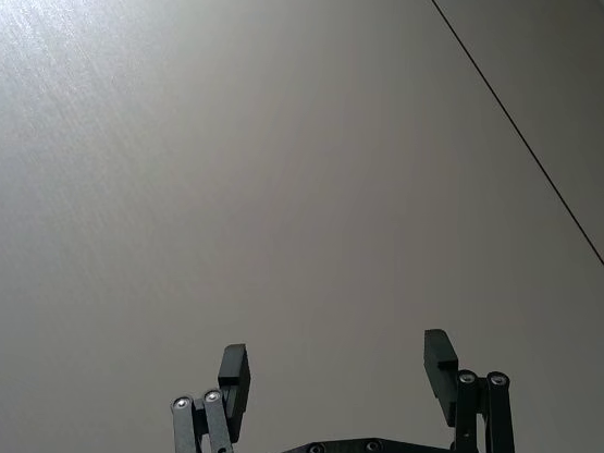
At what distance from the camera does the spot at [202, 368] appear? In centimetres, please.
34.4 cm
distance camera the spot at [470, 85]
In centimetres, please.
57.2 cm
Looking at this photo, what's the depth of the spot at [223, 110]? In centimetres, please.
42.2 cm
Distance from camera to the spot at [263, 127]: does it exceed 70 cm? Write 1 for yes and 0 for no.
0
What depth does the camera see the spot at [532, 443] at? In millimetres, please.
435 mm
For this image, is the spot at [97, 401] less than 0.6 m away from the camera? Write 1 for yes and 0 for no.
1
